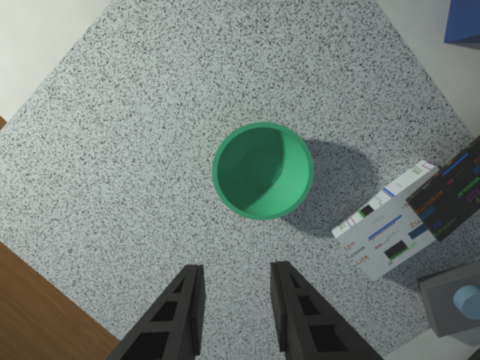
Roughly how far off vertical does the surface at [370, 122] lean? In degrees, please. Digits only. 90
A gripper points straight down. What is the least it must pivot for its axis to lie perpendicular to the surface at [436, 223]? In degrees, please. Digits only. 10
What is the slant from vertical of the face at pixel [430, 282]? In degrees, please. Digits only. 1
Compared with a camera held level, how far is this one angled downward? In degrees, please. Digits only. 74
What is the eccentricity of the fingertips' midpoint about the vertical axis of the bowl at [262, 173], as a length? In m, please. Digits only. 0.017
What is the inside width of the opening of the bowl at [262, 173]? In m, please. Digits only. 0.076
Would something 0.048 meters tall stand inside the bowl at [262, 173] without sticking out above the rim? no
